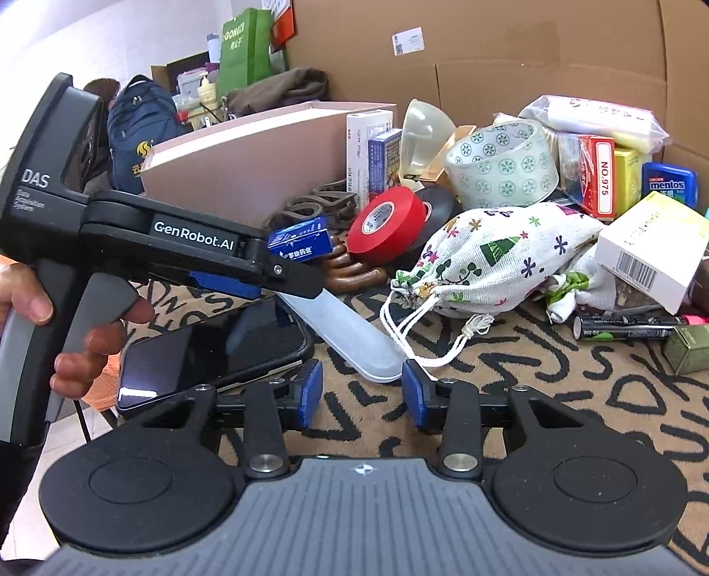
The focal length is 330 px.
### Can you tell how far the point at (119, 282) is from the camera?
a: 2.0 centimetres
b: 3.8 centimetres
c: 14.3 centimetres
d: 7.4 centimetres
c

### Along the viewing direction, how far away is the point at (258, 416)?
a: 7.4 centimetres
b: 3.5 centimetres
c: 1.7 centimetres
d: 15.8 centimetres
a

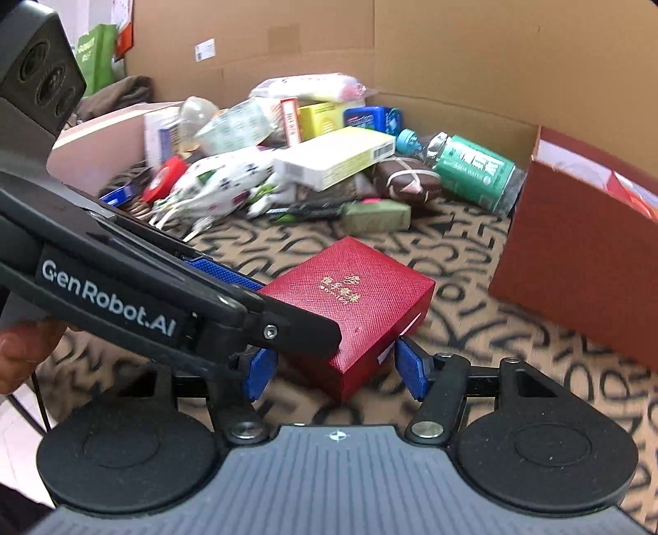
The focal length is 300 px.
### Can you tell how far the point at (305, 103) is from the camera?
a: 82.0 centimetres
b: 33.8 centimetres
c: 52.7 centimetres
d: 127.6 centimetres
b

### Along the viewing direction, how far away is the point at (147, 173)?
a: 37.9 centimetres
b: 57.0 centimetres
a

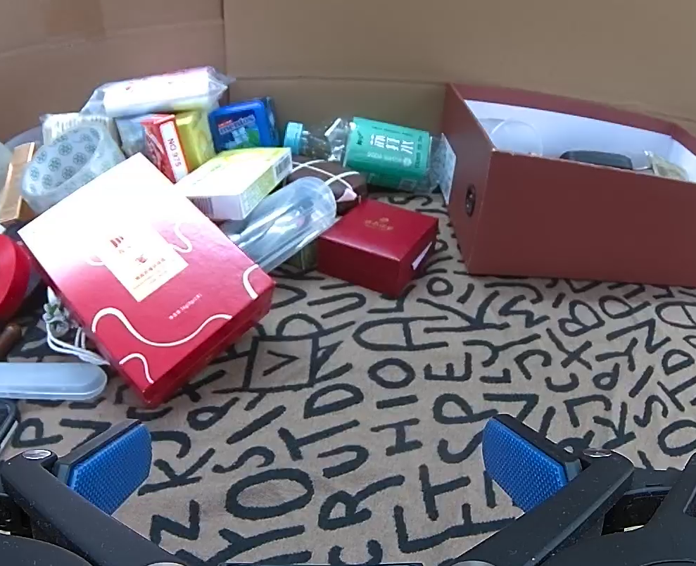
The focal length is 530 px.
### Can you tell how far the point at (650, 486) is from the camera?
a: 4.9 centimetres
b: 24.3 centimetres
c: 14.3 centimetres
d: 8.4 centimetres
d

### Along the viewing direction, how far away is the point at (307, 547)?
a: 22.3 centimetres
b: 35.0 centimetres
a

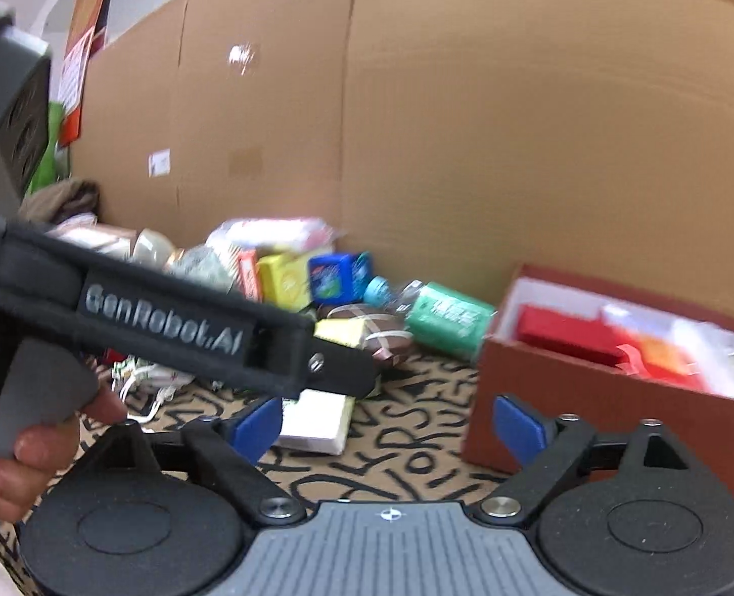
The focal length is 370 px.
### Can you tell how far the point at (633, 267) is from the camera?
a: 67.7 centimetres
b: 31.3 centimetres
b

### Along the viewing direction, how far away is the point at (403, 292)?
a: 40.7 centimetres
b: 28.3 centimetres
a

